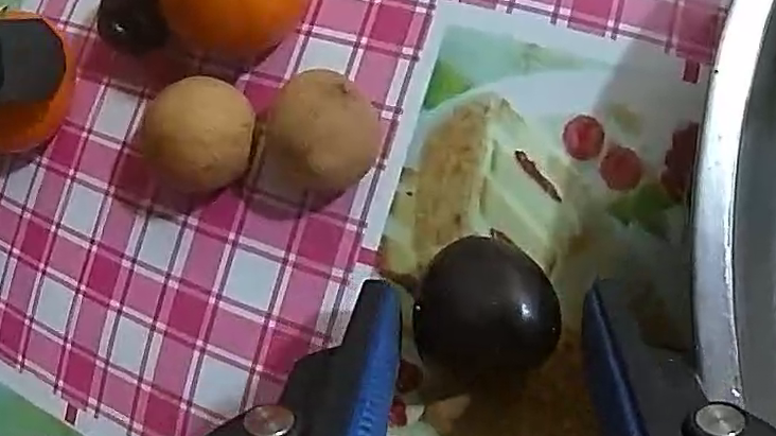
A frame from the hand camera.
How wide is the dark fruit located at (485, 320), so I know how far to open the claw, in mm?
roughly 27 millimeters
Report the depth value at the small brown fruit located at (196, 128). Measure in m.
It's 0.126 meters away.
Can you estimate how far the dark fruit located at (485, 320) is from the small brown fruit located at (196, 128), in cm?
7.0 centimeters or so.
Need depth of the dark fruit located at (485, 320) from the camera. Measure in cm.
11.5 centimeters or so.
